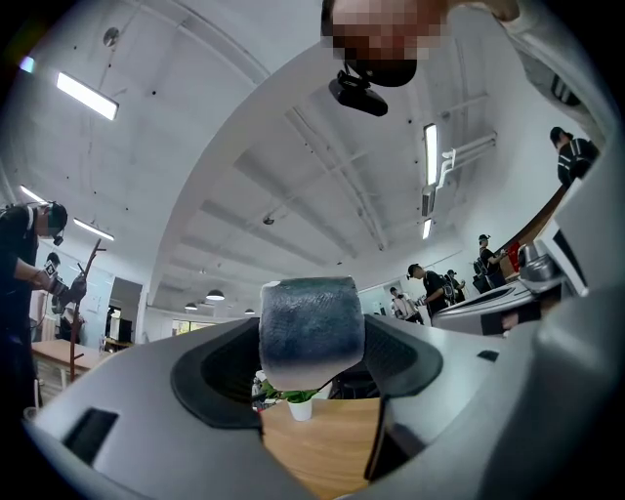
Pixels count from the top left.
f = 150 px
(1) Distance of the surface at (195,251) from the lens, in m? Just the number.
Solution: 3.82
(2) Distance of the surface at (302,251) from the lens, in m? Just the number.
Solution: 5.16
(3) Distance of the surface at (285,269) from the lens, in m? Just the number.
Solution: 6.16
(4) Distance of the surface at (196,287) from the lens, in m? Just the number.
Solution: 5.38
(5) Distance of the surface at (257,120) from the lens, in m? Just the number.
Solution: 0.65
